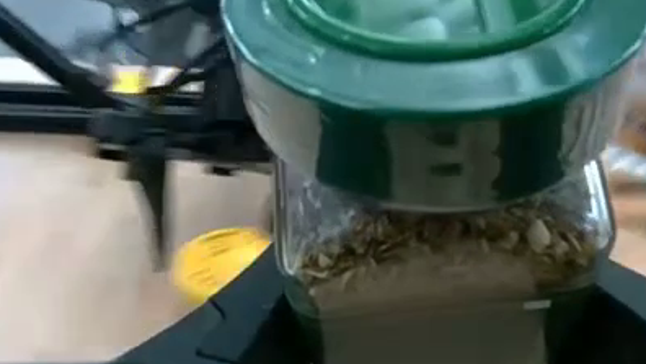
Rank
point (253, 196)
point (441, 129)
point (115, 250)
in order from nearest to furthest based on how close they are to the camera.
point (441, 129)
point (115, 250)
point (253, 196)

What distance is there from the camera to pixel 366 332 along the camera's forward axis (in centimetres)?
7.7

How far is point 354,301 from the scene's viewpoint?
7.3 cm

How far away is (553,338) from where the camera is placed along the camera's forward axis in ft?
0.262

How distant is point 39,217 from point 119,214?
5.8cm

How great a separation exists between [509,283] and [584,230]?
13 millimetres

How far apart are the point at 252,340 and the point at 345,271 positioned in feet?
0.051

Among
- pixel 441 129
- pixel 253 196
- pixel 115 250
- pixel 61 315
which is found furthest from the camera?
pixel 253 196

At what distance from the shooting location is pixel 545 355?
84mm

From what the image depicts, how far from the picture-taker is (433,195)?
62mm

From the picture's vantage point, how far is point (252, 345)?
6.4 cm

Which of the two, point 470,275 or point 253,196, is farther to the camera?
point 253,196

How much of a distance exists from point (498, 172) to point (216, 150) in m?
0.327

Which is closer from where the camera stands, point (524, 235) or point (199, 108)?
point (524, 235)

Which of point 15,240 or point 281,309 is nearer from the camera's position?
point 281,309

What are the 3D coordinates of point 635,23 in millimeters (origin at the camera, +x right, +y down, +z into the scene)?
(36, -18, 57)

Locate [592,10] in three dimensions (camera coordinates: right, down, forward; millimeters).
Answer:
(32, -20, 59)

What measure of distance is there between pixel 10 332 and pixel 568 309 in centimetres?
35.2

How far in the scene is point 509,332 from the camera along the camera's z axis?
78 mm

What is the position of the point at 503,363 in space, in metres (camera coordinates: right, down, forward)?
(0.030, 0.030, 0.085)

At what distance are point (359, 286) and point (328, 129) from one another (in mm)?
24

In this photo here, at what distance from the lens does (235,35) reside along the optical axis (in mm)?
63

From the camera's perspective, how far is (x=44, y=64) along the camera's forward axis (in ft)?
1.655
